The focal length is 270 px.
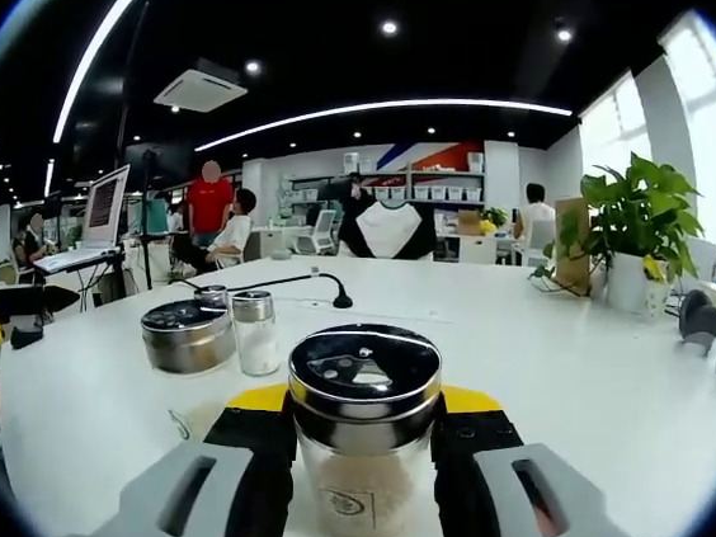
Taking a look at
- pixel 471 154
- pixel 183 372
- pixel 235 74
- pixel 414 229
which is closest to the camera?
pixel 183 372

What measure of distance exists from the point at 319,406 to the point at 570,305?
61.4 centimetres

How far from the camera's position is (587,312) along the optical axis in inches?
15.56

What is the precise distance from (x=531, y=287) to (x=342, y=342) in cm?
69.2

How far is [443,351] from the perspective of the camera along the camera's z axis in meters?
0.33

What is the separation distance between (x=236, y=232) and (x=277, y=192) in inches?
140.55

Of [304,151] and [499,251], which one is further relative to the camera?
[304,151]

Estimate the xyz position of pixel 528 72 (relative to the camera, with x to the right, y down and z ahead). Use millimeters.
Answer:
(2049, -2378, 2088)

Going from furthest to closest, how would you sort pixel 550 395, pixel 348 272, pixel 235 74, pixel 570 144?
1. pixel 570 144
2. pixel 235 74
3. pixel 348 272
4. pixel 550 395

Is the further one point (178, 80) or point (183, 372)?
point (178, 80)

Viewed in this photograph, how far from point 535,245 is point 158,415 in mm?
2571

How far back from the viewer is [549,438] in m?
0.14

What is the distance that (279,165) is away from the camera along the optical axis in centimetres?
547.8

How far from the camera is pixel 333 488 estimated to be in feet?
0.26

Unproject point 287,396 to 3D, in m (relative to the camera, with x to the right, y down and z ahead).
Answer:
(-0.027, 0.050, 0.093)

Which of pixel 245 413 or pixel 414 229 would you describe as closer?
pixel 245 413

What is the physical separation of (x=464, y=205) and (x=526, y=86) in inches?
95.32

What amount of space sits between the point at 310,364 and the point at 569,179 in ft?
15.57

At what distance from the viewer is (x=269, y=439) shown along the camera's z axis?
64 millimetres

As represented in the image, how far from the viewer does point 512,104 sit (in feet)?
8.61

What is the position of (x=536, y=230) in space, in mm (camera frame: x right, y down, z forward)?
(1562, -335, 1964)

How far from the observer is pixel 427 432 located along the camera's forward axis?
0.259ft

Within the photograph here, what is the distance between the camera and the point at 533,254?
2.03 meters
